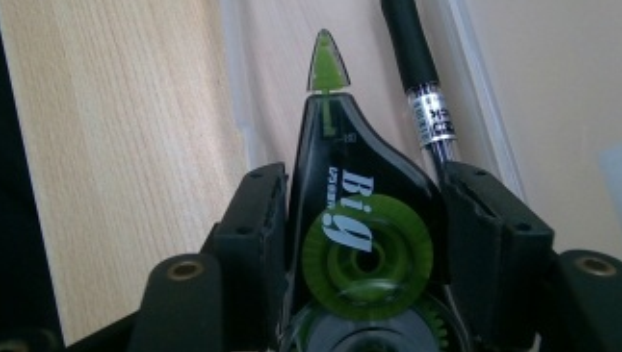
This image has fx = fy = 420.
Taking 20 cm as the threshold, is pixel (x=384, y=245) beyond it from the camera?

Nope.

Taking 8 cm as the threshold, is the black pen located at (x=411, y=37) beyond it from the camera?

Yep.

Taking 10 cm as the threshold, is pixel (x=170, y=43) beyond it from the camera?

Yep.

